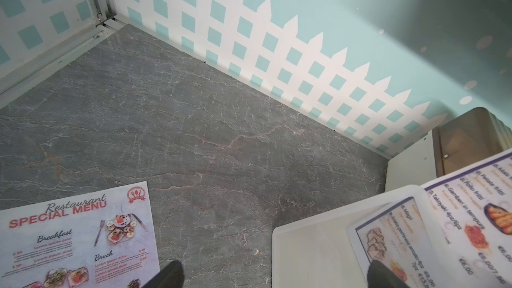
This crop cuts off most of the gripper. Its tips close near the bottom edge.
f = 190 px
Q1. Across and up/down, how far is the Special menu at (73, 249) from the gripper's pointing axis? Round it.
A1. 23 centimeters to the left; 9 centimeters down

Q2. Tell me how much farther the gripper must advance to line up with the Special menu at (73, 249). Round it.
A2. About 9 centimeters

